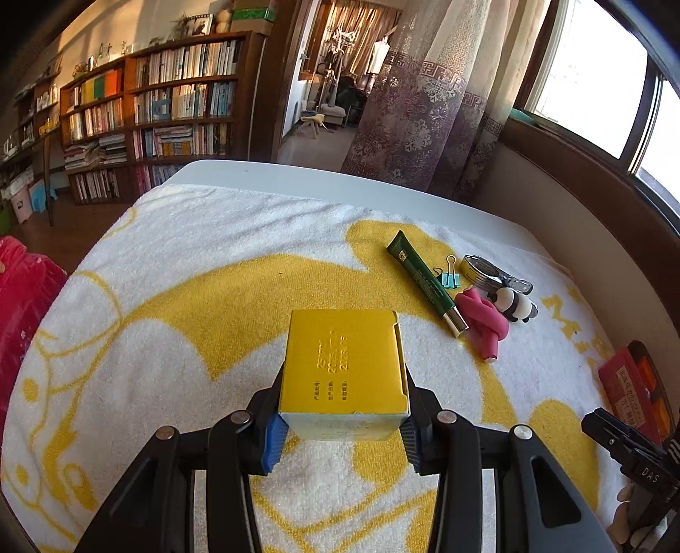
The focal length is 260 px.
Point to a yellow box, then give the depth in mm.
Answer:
(344, 366), 88 mm

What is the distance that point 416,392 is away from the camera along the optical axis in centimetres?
9.0

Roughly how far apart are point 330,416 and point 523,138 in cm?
91.1

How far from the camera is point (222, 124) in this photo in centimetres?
109.3

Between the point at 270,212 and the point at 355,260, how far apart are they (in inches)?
4.65

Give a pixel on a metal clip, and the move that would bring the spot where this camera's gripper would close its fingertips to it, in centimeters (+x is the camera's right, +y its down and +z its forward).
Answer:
(489, 270), offset (17.8, -7.0, 15.2)

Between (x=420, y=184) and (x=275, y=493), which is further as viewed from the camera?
(x=420, y=184)

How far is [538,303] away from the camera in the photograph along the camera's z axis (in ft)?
0.95

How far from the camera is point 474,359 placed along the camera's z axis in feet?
0.66

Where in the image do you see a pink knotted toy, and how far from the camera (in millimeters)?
[485,326], 209 millimeters

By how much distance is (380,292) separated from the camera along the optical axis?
231 mm

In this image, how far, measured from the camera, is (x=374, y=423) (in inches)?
3.31

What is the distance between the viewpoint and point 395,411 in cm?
7.8

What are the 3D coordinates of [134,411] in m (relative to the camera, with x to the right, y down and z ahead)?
(-0.127, 0.068, 0.110)

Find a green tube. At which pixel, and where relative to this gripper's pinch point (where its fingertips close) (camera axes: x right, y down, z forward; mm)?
[427,283], offset (78, -49, 103)

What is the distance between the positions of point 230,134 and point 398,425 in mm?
1565

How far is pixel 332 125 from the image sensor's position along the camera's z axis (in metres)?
3.28

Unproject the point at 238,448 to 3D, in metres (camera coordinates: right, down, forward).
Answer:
(-0.030, 0.043, 0.062)

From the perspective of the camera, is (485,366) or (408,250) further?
(408,250)

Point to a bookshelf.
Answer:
(149,123)

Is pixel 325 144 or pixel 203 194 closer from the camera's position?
pixel 203 194

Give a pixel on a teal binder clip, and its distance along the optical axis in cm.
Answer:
[451,277], 26.0 cm

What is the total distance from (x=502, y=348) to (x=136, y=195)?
2.05 metres
